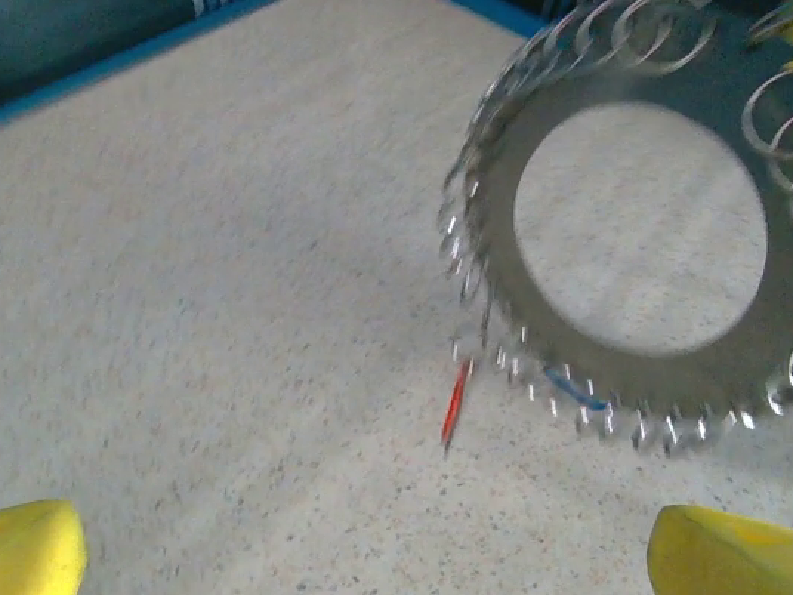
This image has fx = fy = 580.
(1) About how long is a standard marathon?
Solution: About 42 kilometres
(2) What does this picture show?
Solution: It shows a dark ring lined with metal loops, with a slim red item near it, above a light speckled surface and between two yellow gripper tips.
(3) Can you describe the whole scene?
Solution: A dark, flat ring with many shiny metal loops around its edge hangs over a pale speckled surface. A thin red item is near its lower left, and a small blue strip shows by its lower edge. Two yellow gripper tips poke in at the bottom corners, and the picture is somewhat blurry.
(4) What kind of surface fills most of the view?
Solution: It is a pale, speckled surface, with blue edging along the far side.
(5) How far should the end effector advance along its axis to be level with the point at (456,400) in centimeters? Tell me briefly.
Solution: 24.7 cm forward.
